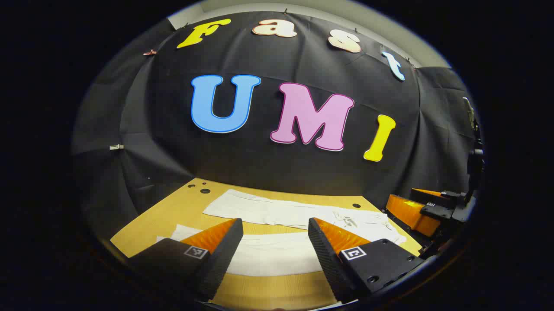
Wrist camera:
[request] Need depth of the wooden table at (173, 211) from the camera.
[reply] The wooden table at (173, 211) sits about 410 mm away.
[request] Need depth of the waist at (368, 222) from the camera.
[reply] The waist at (368, 222) sits about 465 mm away.
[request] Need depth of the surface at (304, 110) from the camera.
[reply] The surface at (304, 110) sits about 560 mm away.
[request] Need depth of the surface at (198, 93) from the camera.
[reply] The surface at (198, 93) sits about 513 mm away.
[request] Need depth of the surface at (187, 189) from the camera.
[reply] The surface at (187, 189) sits about 627 mm away.
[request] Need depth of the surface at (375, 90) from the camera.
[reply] The surface at (375, 90) sits about 496 mm away.
